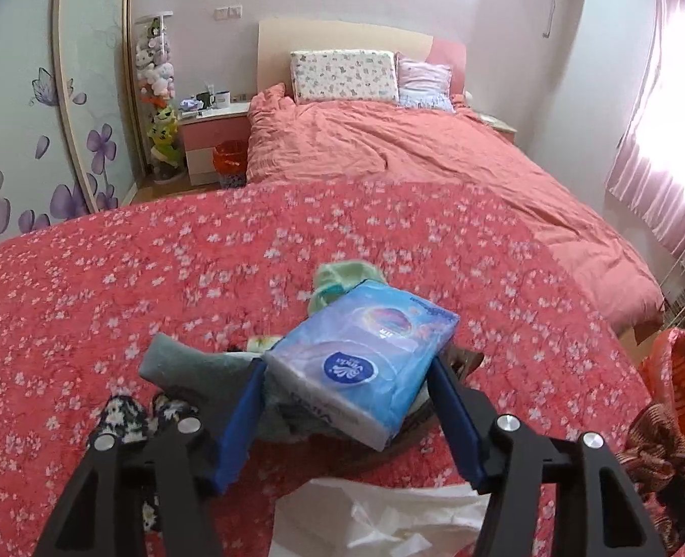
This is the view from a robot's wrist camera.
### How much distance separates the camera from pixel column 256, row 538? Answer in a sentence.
I'd estimate 0.102m.

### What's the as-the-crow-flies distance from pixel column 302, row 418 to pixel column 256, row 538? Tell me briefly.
Looks like 0.072m.

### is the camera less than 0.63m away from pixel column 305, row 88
No

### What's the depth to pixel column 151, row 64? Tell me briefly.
Estimated at 1.219m.

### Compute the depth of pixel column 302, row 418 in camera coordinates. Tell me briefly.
0.109m, roughly.

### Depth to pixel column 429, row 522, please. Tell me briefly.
0.086m from the camera.

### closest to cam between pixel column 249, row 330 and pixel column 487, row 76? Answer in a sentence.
Pixel column 249, row 330 is the nearer one.

